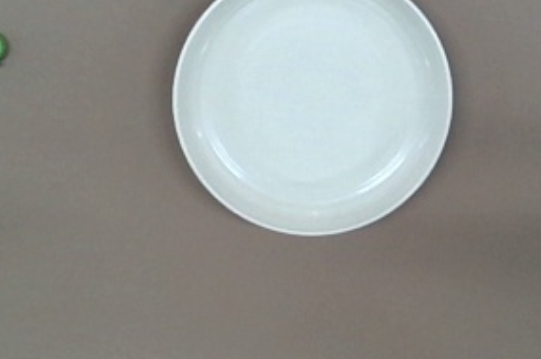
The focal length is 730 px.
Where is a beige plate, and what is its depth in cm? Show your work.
Location: (313, 97)
Edges: (173, 99), (453, 99)
Size in pixels = 453 - 173 = 280 px
Actual size ≈ 19.9 cm
Depth = focal length · actual size / size in pixels = 730 · 19.9 / 280 = 51.9 cm
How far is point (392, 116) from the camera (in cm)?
54.1
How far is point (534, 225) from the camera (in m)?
0.566
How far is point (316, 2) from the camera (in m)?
0.521
